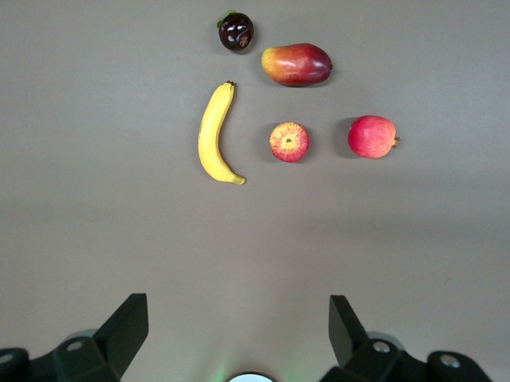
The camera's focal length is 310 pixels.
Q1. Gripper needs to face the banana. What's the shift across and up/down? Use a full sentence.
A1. The planar move that aligns the end effector with the banana is 7 cm left and 8 cm up.

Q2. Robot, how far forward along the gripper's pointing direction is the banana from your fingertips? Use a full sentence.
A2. The axial distance from the jaws to the banana is 43 cm.

